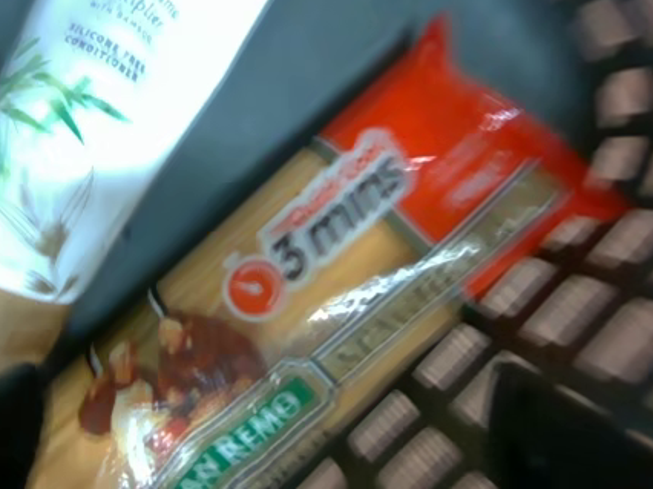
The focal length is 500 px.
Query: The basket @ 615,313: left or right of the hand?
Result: Right.
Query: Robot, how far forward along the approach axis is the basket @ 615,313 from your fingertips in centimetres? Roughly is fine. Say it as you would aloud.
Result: Five centimetres.
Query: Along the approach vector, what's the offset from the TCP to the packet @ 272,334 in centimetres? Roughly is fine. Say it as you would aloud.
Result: Five centimetres.
